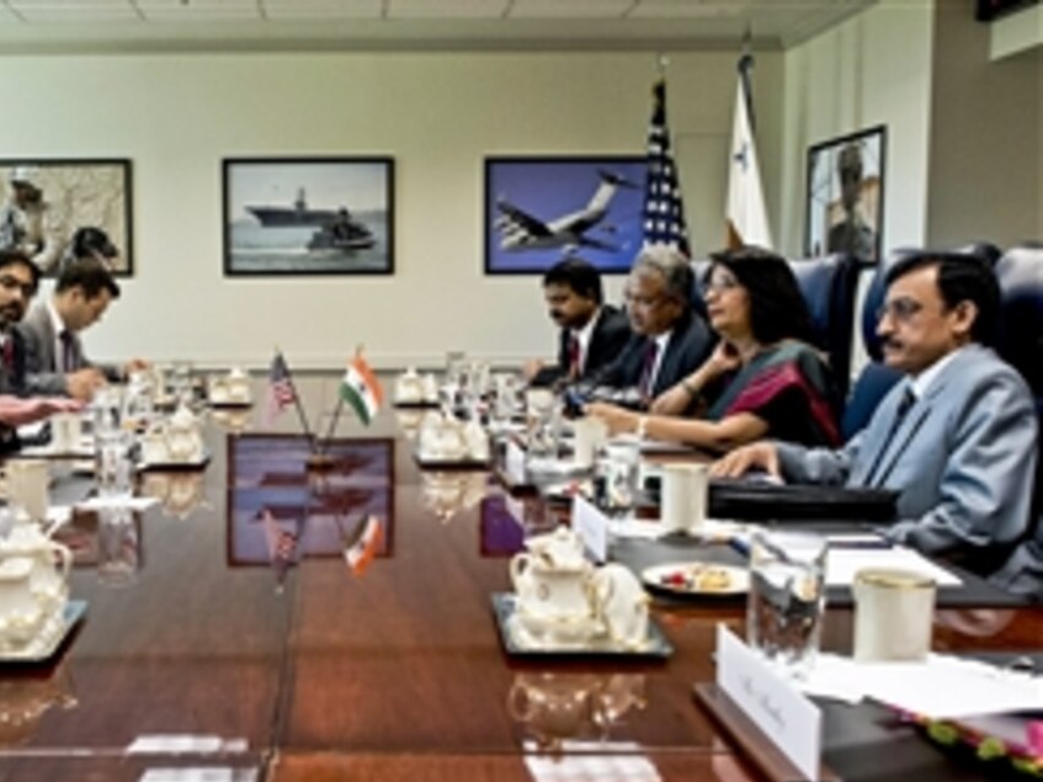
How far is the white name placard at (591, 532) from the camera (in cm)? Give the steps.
Opposite edges: (574, 494), (602, 562)
Actual size ≈ 10.1 cm
Apparent size = √((602 - 574)² + (562 - 494)²) = 74 px
Focal length ≈ 1220 px
Depth = focal length × actual size / apparent size = 1220 × 10.1 / 74 = 166.5 cm
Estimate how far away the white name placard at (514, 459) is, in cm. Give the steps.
Opposite edges: (512, 439), (514, 484)
Actual size ≈ 8.9 cm
Apparent size = √((514 - 512)² + (484 - 439)²) = 45 px
Depth = focal length × actual size / apparent size = 1220 × 8.9 / 45 = 241.3 cm
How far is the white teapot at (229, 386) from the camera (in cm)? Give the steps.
Opposite edges: (207, 386), (250, 386)
Actual size ≈ 14.9 cm
Apparent size = 250 - 207 = 43 px
Depth = focal length × actual size / apparent size = 1220 × 14.9 / 43 = 422.7 cm
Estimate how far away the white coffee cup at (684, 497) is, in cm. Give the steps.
Opposite edges: (684, 462), (684, 531)
Actual size ≈ 10.4 cm
Apparent size = 531 - 462 = 69 px
Depth = focal length × actual size / apparent size = 1220 × 10.4 / 69 = 183.9 cm
